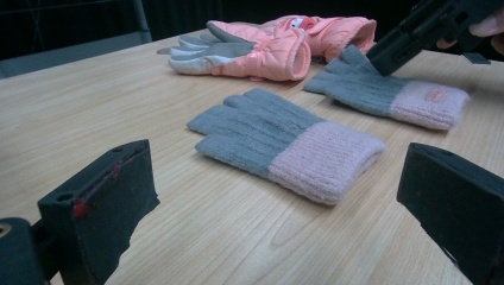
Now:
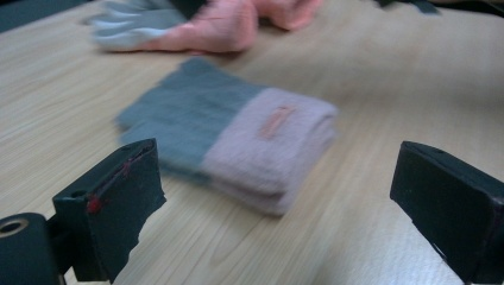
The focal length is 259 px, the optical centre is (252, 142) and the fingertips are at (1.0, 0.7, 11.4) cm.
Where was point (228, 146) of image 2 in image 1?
[291, 161]
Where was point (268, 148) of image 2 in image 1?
[325, 167]
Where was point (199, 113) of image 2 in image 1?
[262, 130]
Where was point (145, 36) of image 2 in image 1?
[213, 62]
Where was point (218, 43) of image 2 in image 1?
[278, 72]
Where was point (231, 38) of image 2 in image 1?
[290, 69]
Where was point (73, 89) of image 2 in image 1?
[150, 99]
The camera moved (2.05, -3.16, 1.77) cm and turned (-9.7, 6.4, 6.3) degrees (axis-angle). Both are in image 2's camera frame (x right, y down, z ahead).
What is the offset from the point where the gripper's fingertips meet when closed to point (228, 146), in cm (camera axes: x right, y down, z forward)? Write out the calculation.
Same point in image 1: (291, 161)
Lens distortion: small
Corrected for the turn = (291, 161) rotated by (9.7, -6.4, -6.3) degrees = (261, 114)
Shift in x = 261 - 228 = 33 px
Pixels from centre = 261 - 252 = 9 px
Depth = (focal length * move right - pixels from centre * move ahead) / shift = (259 * 2.05 - 9 * 1.77) / 33 = (530.95 - 15.93) / 33 = 515.02 / 33 = 15.6 cm
Right of the camera = (x - centre x) * depth / focal length = (228 - 252) * 15.6 / 259 = -1.4 cm
Down from the camera = (y - centre y) * depth / focal length = (146 - 142) * 15.6 / 259 = 0.2 cm
From the fingertips = (right, down, depth) - fingertips = (-1.4, 0.2, 15.6) - (1.0, 0.7, 11.4) = (-2.4, -0.5, 4.2) cm
Between the fingers? no
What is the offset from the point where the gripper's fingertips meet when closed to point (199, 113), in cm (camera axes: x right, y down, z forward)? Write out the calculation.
Same point in image 1: (262, 130)
Lens distortion: small
Corrected for the turn = (262, 130) rotated by (9.7, -6.4, -6.3) degrees = (229, 86)
Shift in x = 229 - 199 = 30 px
Pixels from centre = 229 - 252 = -23 px
Depth = (focal length * move right - pixels from centre * move ahead) / shift = (259 * 2.05 - (-23) * 1.77) / 30 = (530.95 - (-40.71)) / 30 = 571.66 / 30 = 19.1 cm
Right of the camera = (x - centre x) * depth / focal length = (199 - 252) * 19.1 / 259 = -3.9 cm
Down from the camera = (y - centre y) * depth / focal length = (113 - 142) * 19.1 / 259 = -2.1 cm
From the fingertips = (right, down, depth) - fingertips = (-3.9, -2.1, 19.1) - (1.0, 0.7, 11.4) = (-4.9, -2.8, 7.7) cm
Between the fingers? no
